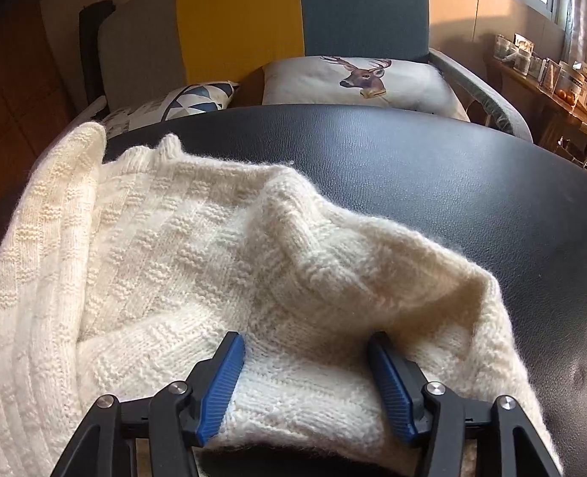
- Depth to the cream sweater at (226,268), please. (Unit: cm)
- 13.4 centimeters.
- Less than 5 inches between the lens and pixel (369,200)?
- No.
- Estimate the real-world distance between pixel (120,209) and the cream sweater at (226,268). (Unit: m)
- 0.118 meters.
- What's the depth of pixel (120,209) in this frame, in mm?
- 175 millimeters.
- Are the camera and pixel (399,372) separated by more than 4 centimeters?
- Yes.
